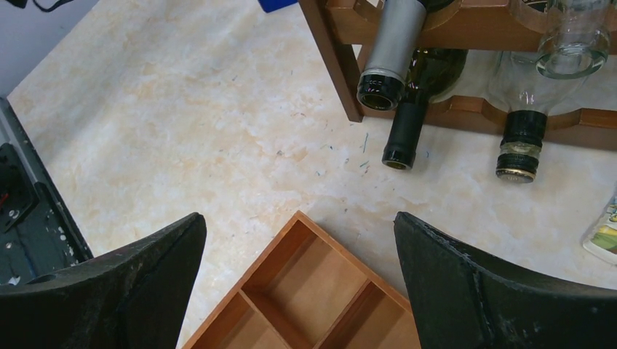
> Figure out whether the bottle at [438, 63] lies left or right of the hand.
Right for the bottle at [438, 63].
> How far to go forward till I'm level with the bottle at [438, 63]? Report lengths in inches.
About 7.2 in.
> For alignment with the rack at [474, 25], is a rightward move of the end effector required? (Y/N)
Y.
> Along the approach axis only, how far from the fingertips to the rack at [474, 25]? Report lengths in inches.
Close to 4.7 in.
